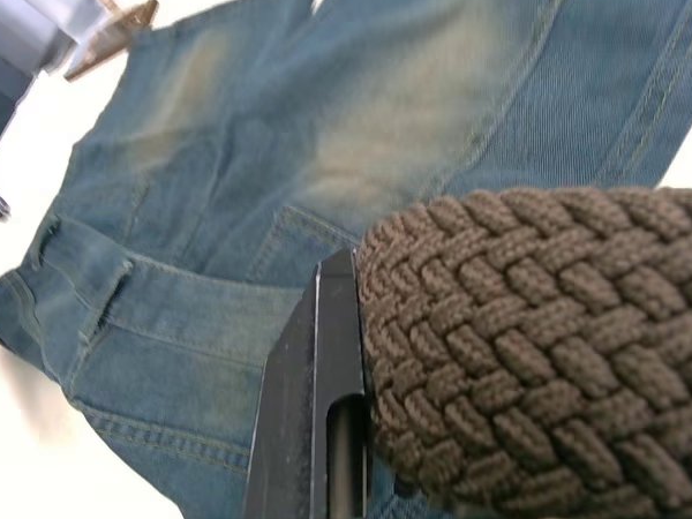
The spot at pixel 363,167 is less than 500 mm from camera, true? Answer yes or no.
Answer:
Yes
How far does the spot at pixel 143,363 lie from the point of view of this shot? Use a full sentence.
Answer:
The spot at pixel 143,363 lies at roughly 244 mm from the camera.
In this image, is the spot at pixel 196,514 over 410 mm away from the camera? Answer yes or no.
Answer:
No
depth of the spot at pixel 656,60
Use a full sentence.
Answer:
Seen from the camera, the spot at pixel 656,60 lies at a depth of 183 mm.
Next: the spot at pixel 587,106 or the spot at pixel 561,203, which is closer to the camera? Use a full sentence.
Answer:
Out of the spot at pixel 587,106 and the spot at pixel 561,203, closest to the camera is the spot at pixel 561,203.
